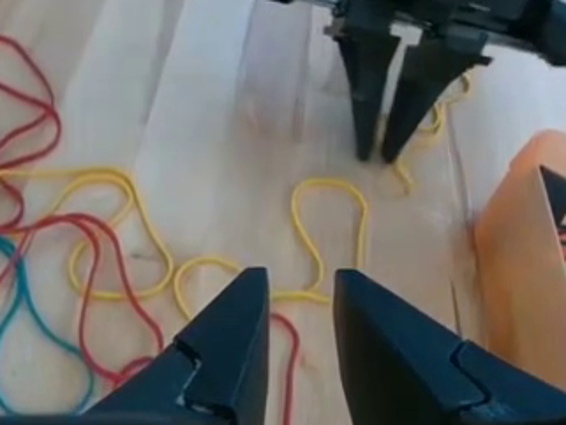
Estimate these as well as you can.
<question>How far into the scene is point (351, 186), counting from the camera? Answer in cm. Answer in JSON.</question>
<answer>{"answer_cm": 32.5}</answer>
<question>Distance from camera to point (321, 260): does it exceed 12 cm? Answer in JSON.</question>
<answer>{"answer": true}</answer>
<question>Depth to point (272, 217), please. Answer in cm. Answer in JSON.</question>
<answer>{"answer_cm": 29.8}</answer>
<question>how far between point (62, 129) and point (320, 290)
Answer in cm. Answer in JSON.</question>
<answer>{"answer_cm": 15.5}</answer>
